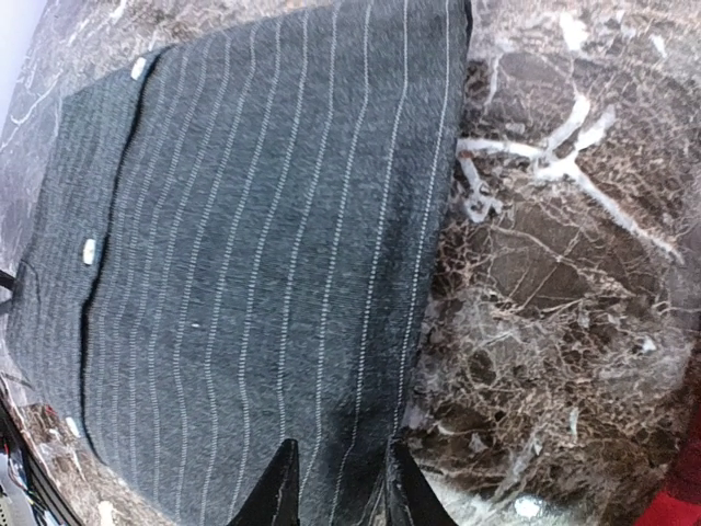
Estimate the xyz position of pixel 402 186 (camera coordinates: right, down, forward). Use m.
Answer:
(0.017, -0.021, 0.101)

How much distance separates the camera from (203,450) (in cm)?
11.7

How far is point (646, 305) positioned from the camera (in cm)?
8.2

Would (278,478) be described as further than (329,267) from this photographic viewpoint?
No

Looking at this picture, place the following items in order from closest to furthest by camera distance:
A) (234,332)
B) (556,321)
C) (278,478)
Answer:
1. (278,478)
2. (556,321)
3. (234,332)

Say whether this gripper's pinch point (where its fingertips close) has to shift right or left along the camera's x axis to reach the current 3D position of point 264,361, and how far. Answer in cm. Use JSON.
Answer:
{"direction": "left", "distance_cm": 2.4}

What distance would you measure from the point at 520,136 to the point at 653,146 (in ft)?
0.142

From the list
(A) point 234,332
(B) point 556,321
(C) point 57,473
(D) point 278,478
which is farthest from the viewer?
(C) point 57,473

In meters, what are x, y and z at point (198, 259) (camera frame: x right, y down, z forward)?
(-0.049, -0.002, 0.123)

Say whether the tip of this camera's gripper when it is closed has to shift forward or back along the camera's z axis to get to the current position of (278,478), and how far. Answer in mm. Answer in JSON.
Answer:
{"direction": "back", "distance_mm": 22}

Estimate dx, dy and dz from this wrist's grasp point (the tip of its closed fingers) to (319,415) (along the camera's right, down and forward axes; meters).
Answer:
(-0.007, -0.007, 0.012)

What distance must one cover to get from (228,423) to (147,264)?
67 mm

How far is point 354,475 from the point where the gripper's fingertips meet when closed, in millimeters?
18

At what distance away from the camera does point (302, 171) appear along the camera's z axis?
112 mm

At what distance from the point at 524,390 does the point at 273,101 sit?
0.122 meters

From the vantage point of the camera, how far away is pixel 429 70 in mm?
97

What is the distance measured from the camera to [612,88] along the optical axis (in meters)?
0.086

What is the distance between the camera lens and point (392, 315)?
0.103 metres

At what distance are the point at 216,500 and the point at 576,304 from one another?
0.137 metres

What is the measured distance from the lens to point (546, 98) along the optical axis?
0.096 metres

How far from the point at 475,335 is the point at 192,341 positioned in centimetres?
9.3

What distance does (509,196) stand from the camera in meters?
0.102

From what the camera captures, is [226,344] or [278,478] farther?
[226,344]

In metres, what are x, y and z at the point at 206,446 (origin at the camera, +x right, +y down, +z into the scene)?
(-0.048, 0.065, 0.116)

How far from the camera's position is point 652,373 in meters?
0.079

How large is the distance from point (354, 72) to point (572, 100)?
6.8 cm

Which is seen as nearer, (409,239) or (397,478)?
(397,478)
